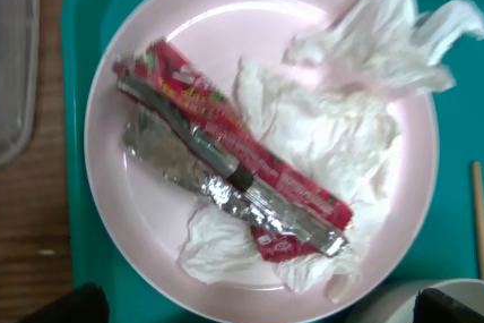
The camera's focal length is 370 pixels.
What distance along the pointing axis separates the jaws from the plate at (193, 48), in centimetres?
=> 12.8 cm
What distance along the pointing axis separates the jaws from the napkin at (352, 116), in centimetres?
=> 13.6 cm
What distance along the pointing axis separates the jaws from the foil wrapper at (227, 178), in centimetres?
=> 6.3 cm
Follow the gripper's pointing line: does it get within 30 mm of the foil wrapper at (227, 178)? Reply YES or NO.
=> YES
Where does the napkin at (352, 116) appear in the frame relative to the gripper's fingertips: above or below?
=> above
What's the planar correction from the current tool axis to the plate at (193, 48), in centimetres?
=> left: 3.5 cm / up: 4.7 cm
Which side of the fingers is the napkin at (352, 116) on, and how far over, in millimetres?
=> right: 53 mm
